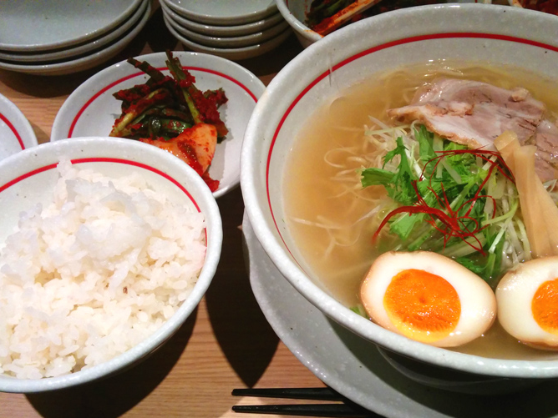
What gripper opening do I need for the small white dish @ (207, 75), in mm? Approx. 119 mm
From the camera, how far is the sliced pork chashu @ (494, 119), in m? Approx. 0.28 m
